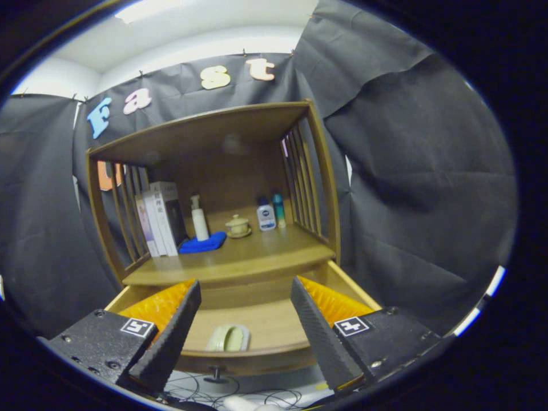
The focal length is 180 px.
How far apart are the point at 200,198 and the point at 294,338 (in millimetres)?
598

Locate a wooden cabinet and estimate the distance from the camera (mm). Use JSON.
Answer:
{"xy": [323, 171], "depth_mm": 374}

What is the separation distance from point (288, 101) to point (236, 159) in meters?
0.622

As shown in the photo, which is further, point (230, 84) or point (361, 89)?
point (230, 84)

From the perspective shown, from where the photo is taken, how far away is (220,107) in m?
0.907

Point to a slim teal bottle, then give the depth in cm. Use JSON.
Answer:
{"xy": [278, 210], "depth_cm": 68.1}

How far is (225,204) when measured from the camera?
0.665 metres

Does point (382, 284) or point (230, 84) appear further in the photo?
point (230, 84)

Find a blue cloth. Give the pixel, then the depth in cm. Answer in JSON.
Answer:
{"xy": [203, 244], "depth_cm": 53.3}

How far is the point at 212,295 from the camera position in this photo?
1.455 feet

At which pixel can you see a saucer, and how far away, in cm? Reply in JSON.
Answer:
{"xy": [237, 236], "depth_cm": 61.2}

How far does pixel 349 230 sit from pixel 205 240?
80.9 cm

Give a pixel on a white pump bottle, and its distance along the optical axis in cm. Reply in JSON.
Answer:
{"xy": [199, 220], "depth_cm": 61.1}

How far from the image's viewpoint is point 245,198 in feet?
2.217

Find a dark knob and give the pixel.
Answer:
(216, 376)

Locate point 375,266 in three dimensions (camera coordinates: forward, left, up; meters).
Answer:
(0.829, -0.561, -0.365)

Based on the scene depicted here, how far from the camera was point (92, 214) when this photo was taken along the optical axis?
70.0 cm

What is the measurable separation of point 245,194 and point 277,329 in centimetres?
52.2

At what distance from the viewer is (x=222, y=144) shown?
1.844 ft

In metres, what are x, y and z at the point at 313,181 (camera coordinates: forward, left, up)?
(0.439, -0.096, 0.067)

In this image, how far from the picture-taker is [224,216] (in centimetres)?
66.9

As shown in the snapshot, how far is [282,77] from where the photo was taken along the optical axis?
0.901 m

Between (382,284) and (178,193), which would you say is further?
(382,284)
